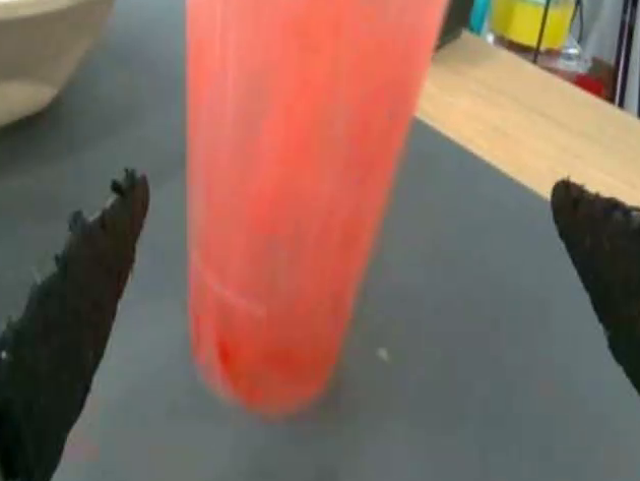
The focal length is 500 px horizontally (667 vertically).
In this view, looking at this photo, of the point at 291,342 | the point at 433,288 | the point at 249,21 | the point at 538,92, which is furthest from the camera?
the point at 538,92

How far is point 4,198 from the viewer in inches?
7.75

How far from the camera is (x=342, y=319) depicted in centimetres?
16.4

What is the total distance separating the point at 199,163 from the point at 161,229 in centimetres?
8.2

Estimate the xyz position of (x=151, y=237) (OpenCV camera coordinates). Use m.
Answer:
(-0.069, -0.001, 0.201)

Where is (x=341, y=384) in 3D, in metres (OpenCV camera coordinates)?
(0.008, 0.038, 0.180)

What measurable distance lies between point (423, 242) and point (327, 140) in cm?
13.5

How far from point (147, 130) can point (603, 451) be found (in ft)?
0.737

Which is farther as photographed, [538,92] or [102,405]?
[538,92]

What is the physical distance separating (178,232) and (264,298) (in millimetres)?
78

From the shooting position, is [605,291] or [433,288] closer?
[605,291]

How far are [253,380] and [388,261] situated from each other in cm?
8.7

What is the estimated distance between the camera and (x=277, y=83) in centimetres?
10.6

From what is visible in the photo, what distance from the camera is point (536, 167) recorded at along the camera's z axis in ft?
1.090

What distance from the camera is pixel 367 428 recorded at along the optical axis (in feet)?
0.564

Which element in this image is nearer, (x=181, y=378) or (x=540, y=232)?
(x=181, y=378)

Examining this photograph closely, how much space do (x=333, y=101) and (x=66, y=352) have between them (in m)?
0.065

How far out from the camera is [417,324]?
206 millimetres

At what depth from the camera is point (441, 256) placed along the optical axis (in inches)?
9.30

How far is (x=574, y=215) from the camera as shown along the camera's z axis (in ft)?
0.386

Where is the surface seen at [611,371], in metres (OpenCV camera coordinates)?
(0.125, 0.042, 0.215)

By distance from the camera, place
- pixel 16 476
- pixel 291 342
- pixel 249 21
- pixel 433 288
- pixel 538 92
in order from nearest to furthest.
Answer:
pixel 16 476 < pixel 249 21 < pixel 291 342 < pixel 433 288 < pixel 538 92

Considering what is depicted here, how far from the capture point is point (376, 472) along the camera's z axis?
6.44 inches
